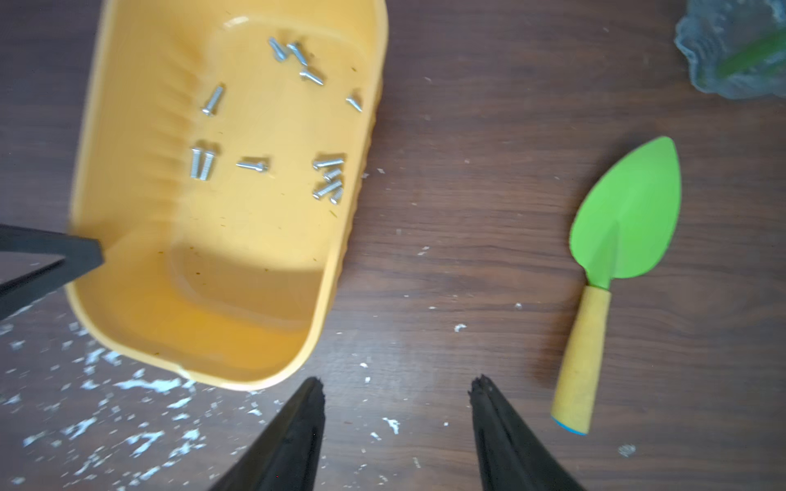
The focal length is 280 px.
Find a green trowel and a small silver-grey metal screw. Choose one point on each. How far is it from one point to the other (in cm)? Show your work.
Green trowel: pixel (626, 217), depth ≈ 21.9 cm
Small silver-grey metal screw: pixel (208, 109), depth ≈ 22.8 cm
Gap in the image plane ≈ 34.9 cm
Depth gap = 22.8 − 21.9 = 0.9 cm
Straight-line distance = √(gap in the image plane² + depth gap²) = √(34.9² + 0.9²) = 34.9 cm
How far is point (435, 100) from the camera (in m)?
0.227
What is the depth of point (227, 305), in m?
0.239
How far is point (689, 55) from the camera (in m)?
0.208
